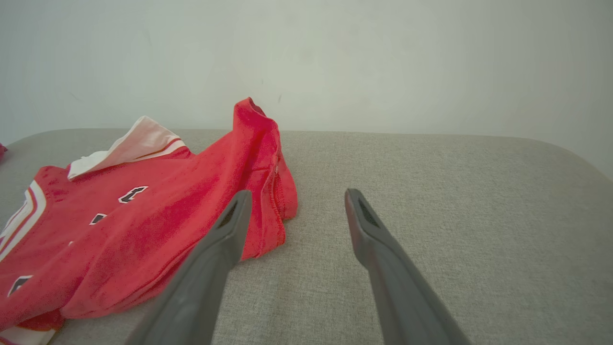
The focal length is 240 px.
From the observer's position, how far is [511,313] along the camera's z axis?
14.9 cm

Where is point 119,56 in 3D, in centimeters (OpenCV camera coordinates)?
(-42.6, -30.4, 50.2)

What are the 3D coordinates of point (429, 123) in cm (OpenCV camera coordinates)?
(24.8, -13.9, 47.4)

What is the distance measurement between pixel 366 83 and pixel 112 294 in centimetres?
47.7

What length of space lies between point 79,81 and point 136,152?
0.516 meters

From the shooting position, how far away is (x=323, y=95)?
479 mm

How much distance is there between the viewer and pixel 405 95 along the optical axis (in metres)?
0.449

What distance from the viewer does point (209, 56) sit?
470mm

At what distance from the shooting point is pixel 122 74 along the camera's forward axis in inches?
20.80

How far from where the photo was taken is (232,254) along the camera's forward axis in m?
0.086

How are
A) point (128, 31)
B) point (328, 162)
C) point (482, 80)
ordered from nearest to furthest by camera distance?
point (328, 162) → point (482, 80) → point (128, 31)

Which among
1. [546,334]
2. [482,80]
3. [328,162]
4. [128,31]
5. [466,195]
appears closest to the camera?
[546,334]

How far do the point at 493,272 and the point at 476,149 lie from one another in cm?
19.9

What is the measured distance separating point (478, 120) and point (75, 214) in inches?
24.88

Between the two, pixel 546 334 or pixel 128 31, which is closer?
pixel 546 334

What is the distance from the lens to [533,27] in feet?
1.133

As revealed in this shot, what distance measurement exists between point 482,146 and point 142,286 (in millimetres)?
407

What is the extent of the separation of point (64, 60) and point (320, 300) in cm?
81.3

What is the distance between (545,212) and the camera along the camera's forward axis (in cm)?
21.2

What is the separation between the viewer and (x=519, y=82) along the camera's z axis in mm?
398

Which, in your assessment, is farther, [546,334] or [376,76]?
[376,76]

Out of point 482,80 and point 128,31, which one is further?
point 128,31

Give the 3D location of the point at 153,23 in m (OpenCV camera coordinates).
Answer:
(-0.309, -0.336, 0.448)
